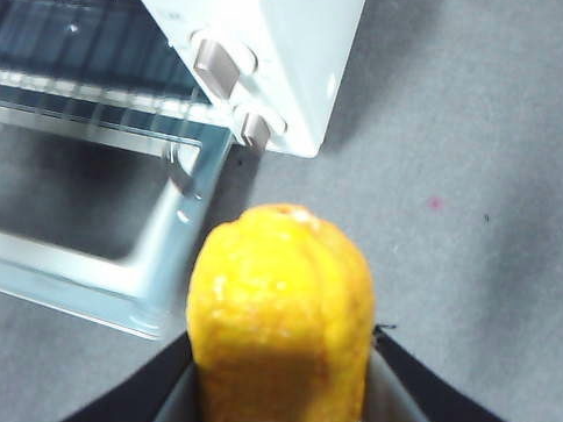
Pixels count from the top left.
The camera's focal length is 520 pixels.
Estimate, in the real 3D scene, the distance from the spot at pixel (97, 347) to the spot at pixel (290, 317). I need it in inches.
14.3
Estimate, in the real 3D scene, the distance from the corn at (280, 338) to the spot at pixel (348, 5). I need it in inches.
12.6
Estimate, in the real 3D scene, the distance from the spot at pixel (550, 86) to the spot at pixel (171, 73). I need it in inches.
11.8
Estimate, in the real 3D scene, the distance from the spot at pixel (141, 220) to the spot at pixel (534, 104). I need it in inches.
12.6
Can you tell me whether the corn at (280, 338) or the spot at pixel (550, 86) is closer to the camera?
corn at (280, 338)
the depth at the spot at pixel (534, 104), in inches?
15.6
